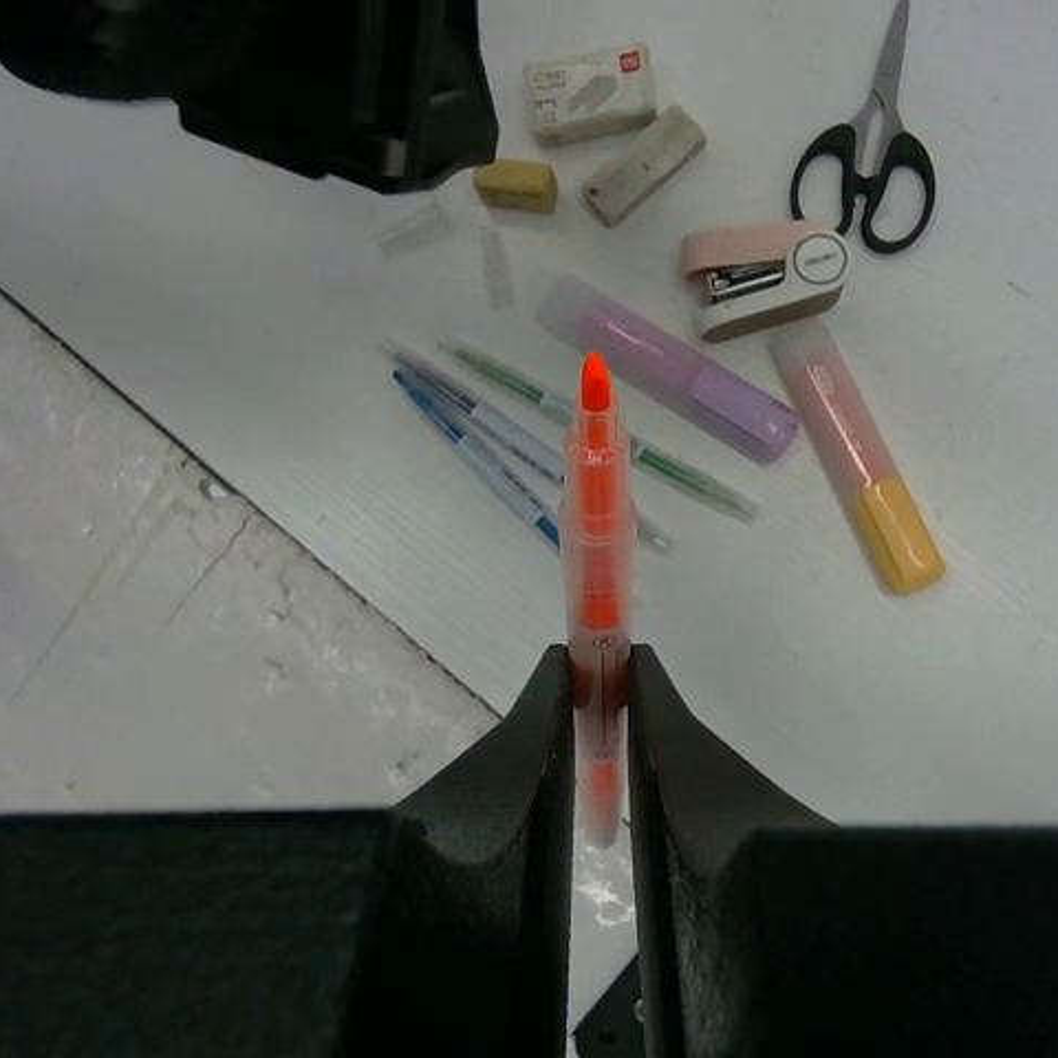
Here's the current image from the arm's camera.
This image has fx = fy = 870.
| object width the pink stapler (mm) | 38 |
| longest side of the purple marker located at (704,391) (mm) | 118 |
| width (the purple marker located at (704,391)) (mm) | 24 |
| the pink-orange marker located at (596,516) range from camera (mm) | 112 |
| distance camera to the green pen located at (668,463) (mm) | 363 |
